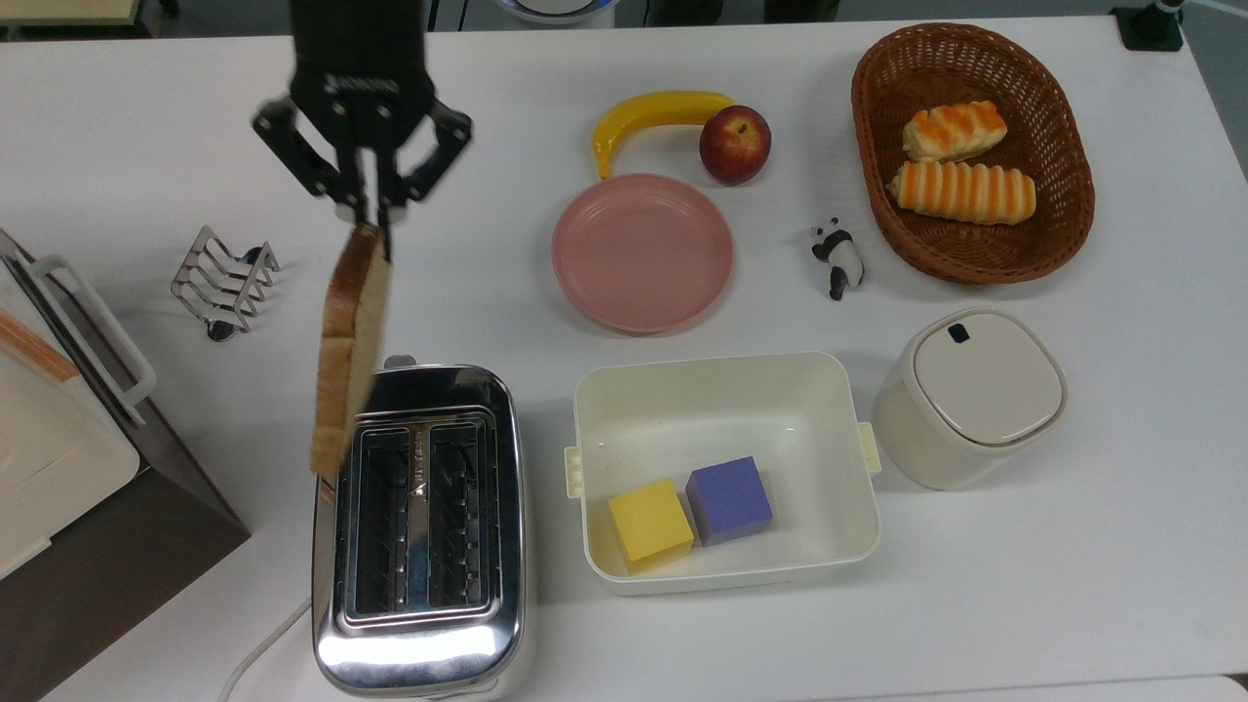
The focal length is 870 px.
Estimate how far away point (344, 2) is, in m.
0.46
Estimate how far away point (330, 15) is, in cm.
46.5
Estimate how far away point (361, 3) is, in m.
0.46
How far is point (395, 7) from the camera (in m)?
0.47
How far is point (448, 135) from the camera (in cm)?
53.2
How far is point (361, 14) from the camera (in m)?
0.47
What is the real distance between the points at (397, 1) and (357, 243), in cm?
15.9
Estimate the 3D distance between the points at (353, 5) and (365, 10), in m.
0.006
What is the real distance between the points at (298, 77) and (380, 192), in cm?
8.1
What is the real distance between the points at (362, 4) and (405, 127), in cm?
8.1
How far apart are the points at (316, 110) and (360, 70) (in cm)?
5.1
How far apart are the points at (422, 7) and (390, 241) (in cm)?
14.9
